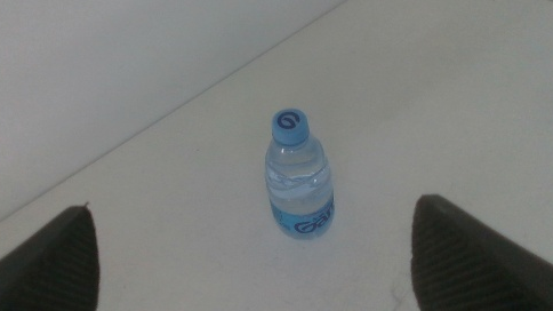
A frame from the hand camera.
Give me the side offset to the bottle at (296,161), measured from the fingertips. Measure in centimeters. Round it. Around 5 cm right.
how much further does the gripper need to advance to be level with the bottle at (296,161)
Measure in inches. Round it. The bottle at (296,161): 12 in.
